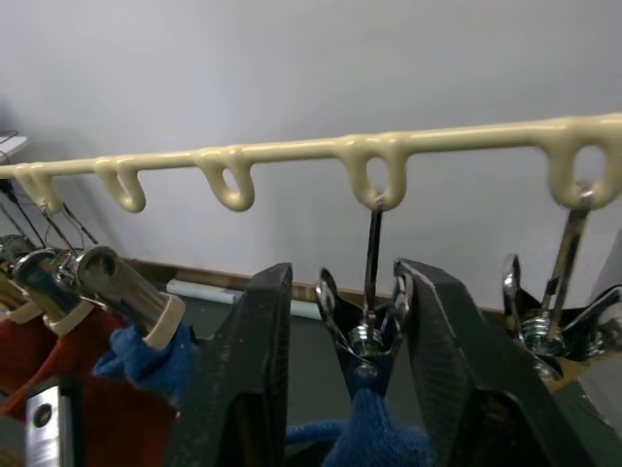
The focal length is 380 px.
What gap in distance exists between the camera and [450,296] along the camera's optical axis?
7.8 centimetres

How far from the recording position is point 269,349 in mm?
66

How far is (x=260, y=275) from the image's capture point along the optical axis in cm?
9.1

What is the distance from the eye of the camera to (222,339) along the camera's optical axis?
0.069m

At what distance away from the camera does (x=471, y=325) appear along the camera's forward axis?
70 mm

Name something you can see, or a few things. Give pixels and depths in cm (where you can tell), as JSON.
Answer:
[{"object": "free clip", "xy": [544, 326]}, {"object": "silver clip", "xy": [367, 337], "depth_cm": 9.9}]

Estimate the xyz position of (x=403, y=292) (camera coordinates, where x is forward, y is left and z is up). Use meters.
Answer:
(0.094, -0.022, -0.015)

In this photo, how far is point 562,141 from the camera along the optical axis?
0.088 m

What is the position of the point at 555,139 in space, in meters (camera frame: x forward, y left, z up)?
(0.088, -0.057, 0.022)

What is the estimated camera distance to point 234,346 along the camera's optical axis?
2.60 inches

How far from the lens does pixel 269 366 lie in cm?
6.3
